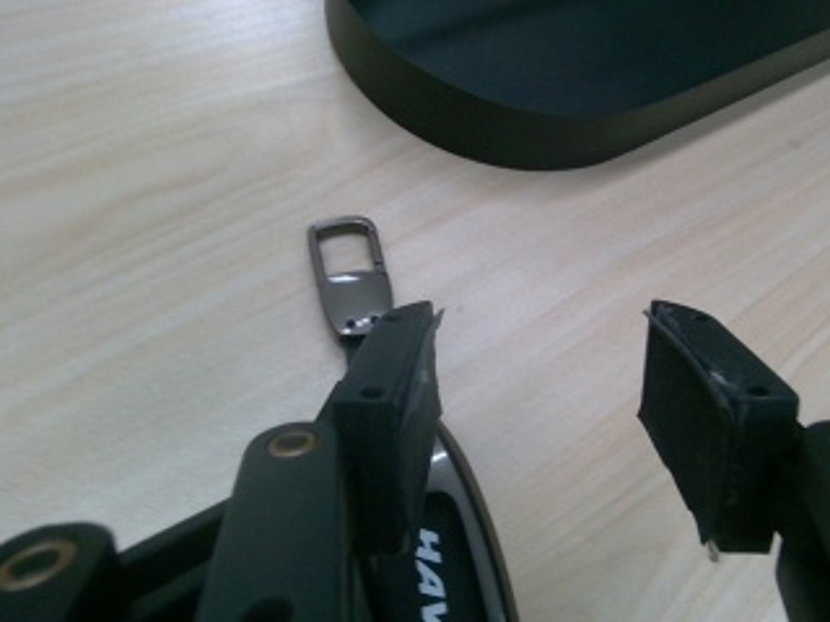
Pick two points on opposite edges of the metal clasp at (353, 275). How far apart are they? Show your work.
Real size ≈ 2.1 cm
Opposite edges: (317, 285), (385, 268)
Size in pixels = √((385 − 317)² + (285 − 268)²) = 70 px
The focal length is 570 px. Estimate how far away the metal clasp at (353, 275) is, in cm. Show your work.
Distance = focal length × real size ÷ size in pixels = 570 × 2.1 ÷ 70 = 17.1 cm
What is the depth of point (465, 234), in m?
0.190
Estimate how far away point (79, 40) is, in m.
0.189
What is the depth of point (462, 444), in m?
0.161
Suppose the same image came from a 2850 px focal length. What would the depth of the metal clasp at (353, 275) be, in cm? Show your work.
Distance = focal length × real size ÷ size in pixels = 2850 × 2.1 ÷ 70 = 85.5 cm
